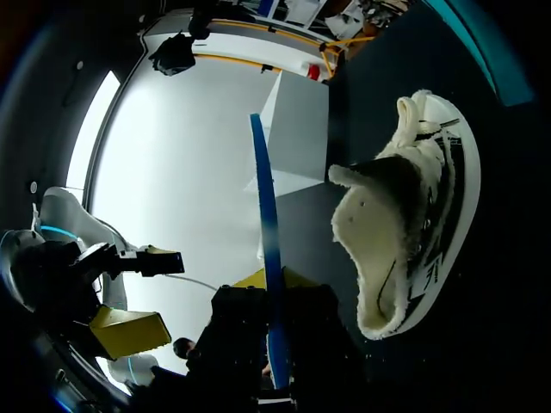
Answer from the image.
Question: Checking: how far is the spot at pixel 354,63 from my camera right now?
Answer: 0.30 meters

Question: Now determine: the spot at pixel 259,141 or the spot at pixel 196,229, which is farther from the camera?
Answer: the spot at pixel 196,229

Question: I'd like the distance from the camera to the spot at pixel 182,166.
Answer: 1.42 meters

